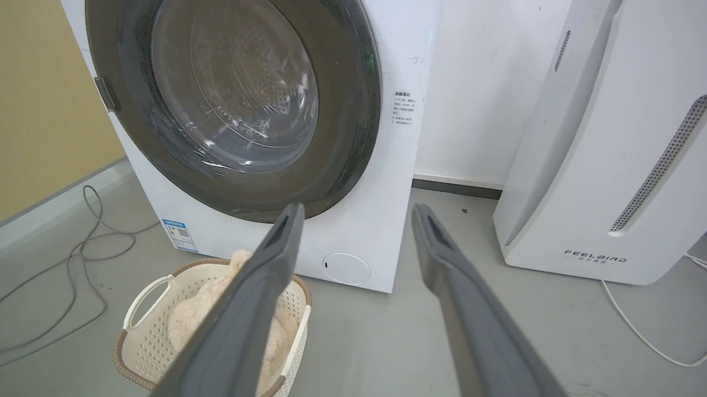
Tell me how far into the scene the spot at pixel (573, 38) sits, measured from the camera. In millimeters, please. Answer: 502 mm.
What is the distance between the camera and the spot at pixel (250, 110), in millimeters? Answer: 498 mm, roughly.
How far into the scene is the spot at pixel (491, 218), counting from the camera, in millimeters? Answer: Around 918 mm.
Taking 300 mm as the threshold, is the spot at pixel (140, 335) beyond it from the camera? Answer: Yep.
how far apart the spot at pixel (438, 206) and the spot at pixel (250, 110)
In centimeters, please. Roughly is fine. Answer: Close to 71 cm.
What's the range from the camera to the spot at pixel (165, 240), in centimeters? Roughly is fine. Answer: 82 cm or so.
